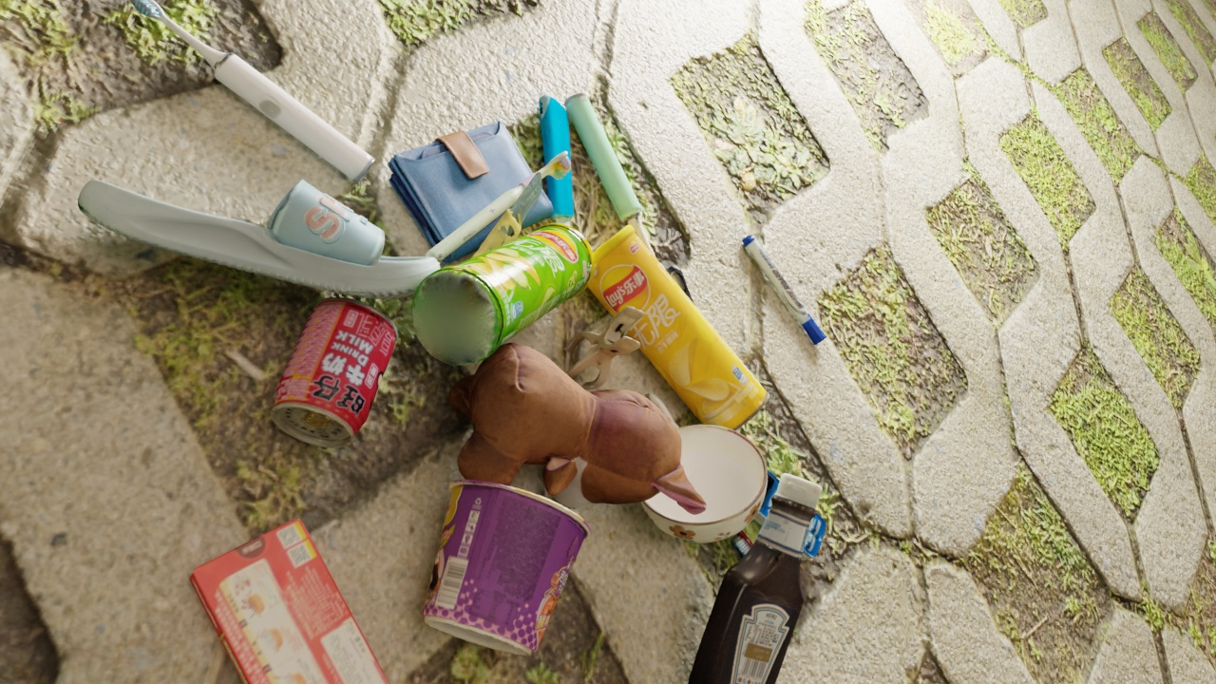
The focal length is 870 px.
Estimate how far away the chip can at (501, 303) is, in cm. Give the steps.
Edges: (421, 343), (579, 232)
Physical size across the view ~ 15.5 cm
Size in pixels = sqrt((579 - 421)**2 + (343 - 232)**2) = 193 px
Depth = focal length * physical size / size in pixels = 870 * 15.5 / 193 = 69.9 cm
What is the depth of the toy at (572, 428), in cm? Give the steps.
Edges: (450, 402), (681, 446)
Physical size across the view ~ 18.8 cm
Size in pixels = sqrt((681 - 450)**2 + (446 - 402)**2) = 235 px
Depth = focal length * physical size / size in pixels = 870 * 18.8 / 235 = 69.6 cm
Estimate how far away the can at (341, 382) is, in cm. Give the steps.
Edges: (361, 303), (305, 443)
Physical size across the view ~ 11.0 cm
Size in pixels = sqrt((361 - 305)**2 + (443 - 303)**2) = 151 px
Depth = focal length * physical size / size in pixels = 870 * 11.0 / 151 = 63.4 cm
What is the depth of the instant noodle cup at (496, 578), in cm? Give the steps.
Edges: (526, 490), (479, 645)
Physical size across the view ~ 11.6 cm
Size in pixels = sqrt((526 - 479)**2 + (645 - 490)**2) = 162 px
Depth = focal length * physical size / size in pixels = 870 * 11.6 / 162 = 62.3 cm
